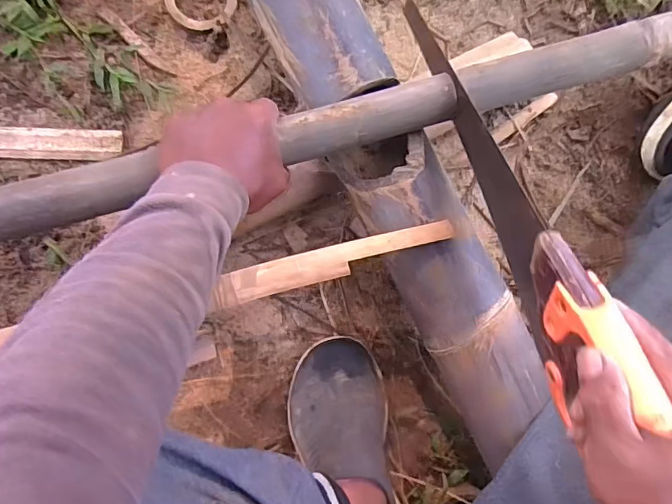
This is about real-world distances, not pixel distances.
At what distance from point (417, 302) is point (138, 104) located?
405mm

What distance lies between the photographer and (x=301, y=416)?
20.95 inches

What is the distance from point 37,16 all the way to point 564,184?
0.66 meters

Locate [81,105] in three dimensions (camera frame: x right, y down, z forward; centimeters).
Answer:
(-29.8, -17.1, 59.2)

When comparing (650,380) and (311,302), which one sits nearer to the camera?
(650,380)

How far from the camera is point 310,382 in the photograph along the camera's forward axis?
52.9cm

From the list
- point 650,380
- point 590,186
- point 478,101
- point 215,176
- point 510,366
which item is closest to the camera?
point 650,380

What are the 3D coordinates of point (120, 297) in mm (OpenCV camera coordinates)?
(-116, 25, 266)

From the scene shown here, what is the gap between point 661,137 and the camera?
0.59 metres

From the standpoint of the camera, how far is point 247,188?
0.39 metres

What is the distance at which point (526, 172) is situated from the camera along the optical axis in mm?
627

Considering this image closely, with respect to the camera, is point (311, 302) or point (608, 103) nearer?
point (311, 302)

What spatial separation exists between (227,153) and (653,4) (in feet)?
2.08

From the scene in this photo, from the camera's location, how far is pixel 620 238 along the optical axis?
615mm

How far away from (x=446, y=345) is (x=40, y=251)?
452mm

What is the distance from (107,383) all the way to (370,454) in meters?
0.32

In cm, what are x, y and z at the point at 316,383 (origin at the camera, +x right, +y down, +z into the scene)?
(-2.1, 14.3, 52.5)

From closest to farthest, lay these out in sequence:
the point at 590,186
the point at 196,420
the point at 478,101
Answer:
the point at 478,101
the point at 196,420
the point at 590,186

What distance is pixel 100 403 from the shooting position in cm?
22.9

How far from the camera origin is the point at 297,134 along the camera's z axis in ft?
1.43

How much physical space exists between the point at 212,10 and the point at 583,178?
0.52m

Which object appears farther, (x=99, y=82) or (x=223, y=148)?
(x=99, y=82)

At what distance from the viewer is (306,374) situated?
1.753ft
